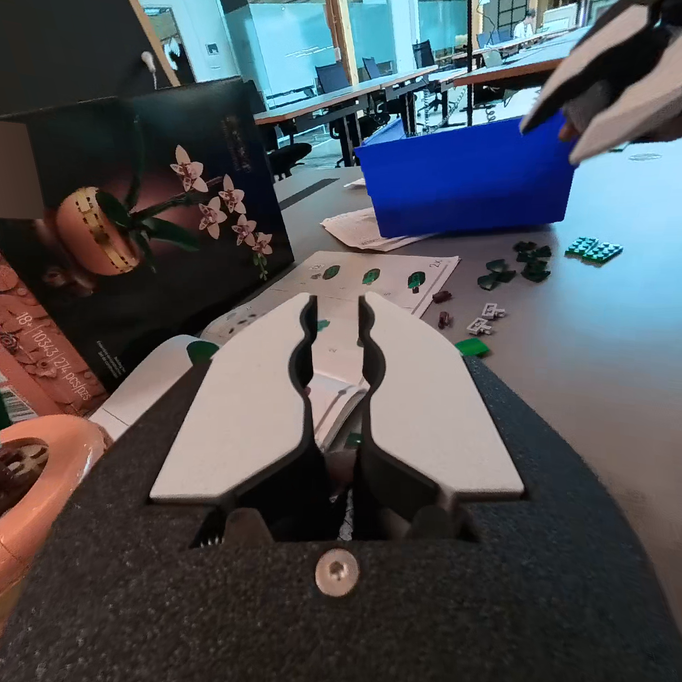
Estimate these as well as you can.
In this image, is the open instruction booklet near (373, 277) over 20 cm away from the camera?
Yes
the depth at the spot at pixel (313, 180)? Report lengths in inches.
About 31.1 in
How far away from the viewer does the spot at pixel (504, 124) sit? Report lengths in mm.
About 308 mm
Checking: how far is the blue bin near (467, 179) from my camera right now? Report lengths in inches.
About 13.8 in
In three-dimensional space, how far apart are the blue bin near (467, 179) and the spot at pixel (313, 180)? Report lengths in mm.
About 519 mm
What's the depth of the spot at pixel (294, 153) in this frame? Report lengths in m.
About 2.891 m
